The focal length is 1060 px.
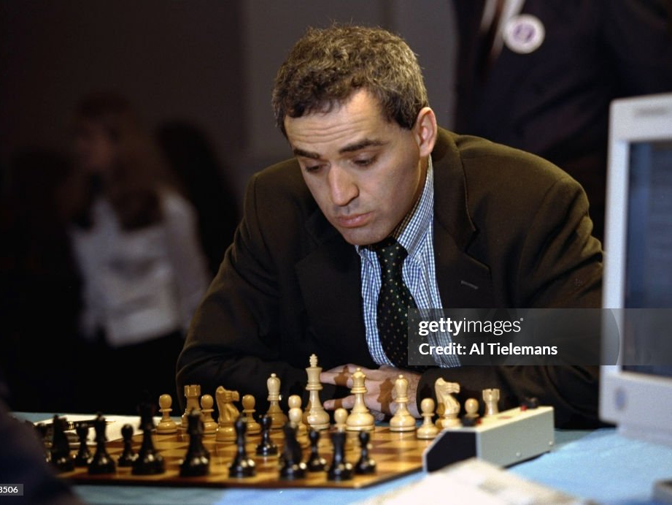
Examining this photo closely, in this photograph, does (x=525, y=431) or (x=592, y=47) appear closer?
(x=525, y=431)

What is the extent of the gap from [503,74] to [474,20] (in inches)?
11.2

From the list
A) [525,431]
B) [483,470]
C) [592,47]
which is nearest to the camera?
[483,470]

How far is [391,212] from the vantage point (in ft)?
8.29

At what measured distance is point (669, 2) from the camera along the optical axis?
393 centimetres

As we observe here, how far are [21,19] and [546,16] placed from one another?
2.84 meters

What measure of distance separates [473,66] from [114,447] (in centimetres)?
257

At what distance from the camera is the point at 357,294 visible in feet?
8.89

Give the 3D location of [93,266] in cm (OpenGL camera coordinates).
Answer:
(-112, -6, -488)

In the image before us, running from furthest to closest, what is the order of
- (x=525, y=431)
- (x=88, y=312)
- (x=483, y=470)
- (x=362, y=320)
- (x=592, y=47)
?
(x=88, y=312) → (x=592, y=47) → (x=362, y=320) → (x=525, y=431) → (x=483, y=470)

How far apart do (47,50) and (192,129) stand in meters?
0.95

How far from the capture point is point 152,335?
4800 mm

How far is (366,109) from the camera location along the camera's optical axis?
2.48m

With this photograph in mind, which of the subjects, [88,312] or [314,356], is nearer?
[314,356]

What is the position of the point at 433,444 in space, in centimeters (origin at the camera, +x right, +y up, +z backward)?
(16, -31, -169)

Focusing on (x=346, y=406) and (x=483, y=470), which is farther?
(x=346, y=406)

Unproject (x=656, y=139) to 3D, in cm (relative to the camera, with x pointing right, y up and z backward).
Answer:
(46, 16, -153)

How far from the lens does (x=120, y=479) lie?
69.8 inches

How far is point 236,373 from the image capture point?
2.65 metres

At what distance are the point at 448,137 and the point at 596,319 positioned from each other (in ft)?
2.31

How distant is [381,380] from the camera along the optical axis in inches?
96.4

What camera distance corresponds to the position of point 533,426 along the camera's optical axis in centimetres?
184

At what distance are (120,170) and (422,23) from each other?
153cm
